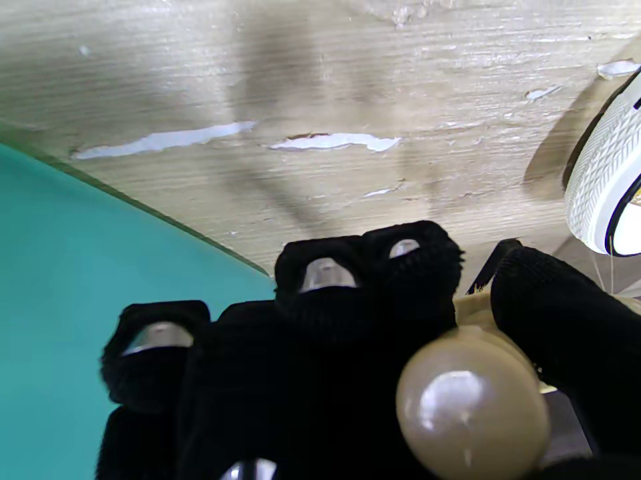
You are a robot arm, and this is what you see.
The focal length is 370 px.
Of point x=587, y=84 and point x=200, y=91, the one with the larger depth is point x=587, y=84.
The actual distance between point x=394, y=98 and point x=183, y=87 is close to 7.9 cm.
The estimated depth of point x=625, y=341 from the camera is 6.0 cm.
From where the picture was taken, point x=394, y=98 is about 14.3 cm away.
The range from the camera to point x=354, y=141 is 16.0 cm.
Point x=183, y=87 lies at roughly 12.5 cm from the camera.
In camera coordinates, point x=163, y=41 has a depth of 11.0 cm.
